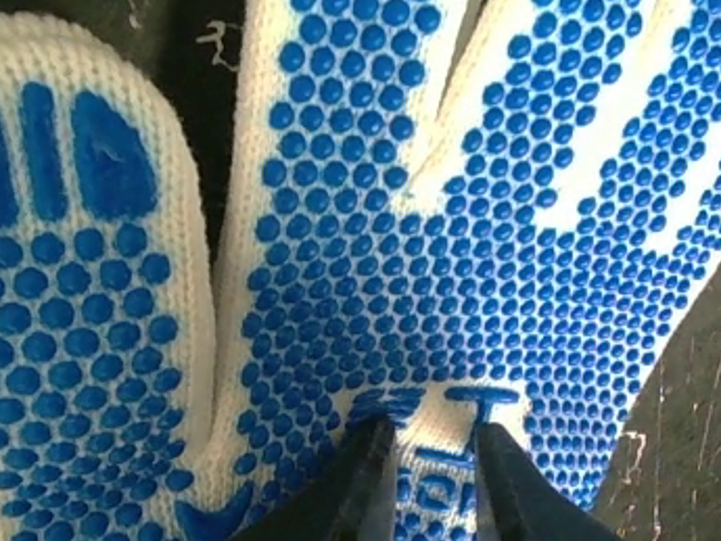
| depth reading for the surface at (483, 44) | 107 millimeters. |
| the surface at (655, 418)/the surface at (182, 406) farther from lens | The surface at (655, 418). |
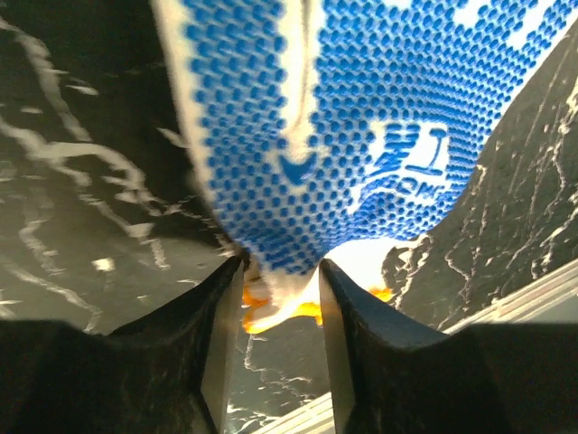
| depth reading for the surface at (456, 278) | 259 millimeters. |
| the surface at (139, 140)/the surface at (438, 245) farther from lens | The surface at (438, 245). |
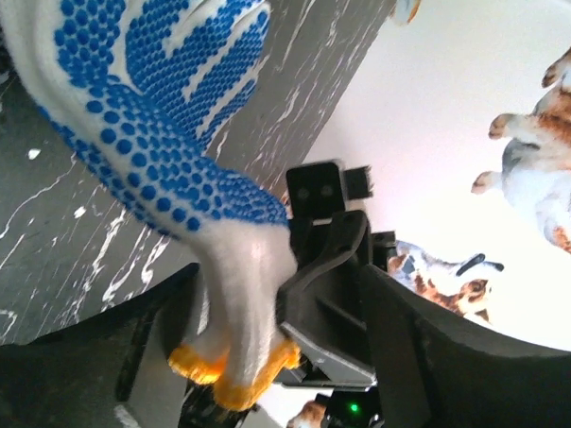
| depth reading for the surface at (142, 326) | 82 millimeters. |
| the surface at (4, 219)/the surface at (137, 326) farther from lens | The surface at (4, 219). |
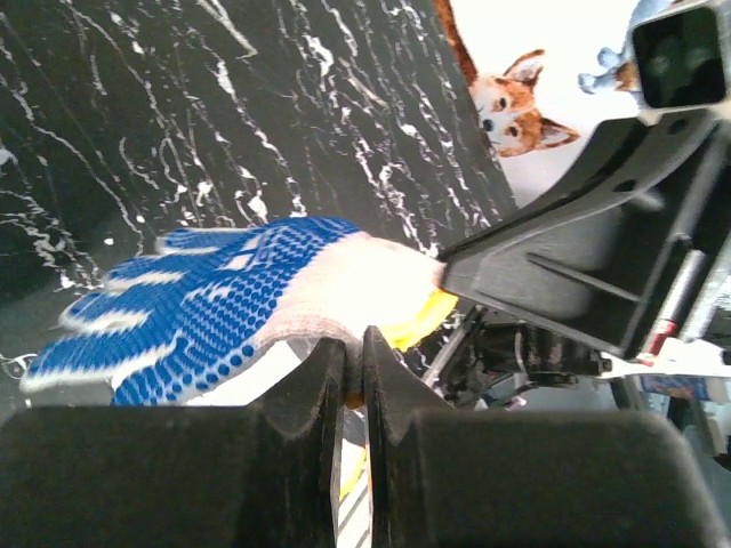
| depth reading for the surface at (86, 58) | 300 millimeters. |
| the surface at (46, 37)/the surface at (267, 27) farther from lens | The surface at (267, 27). |
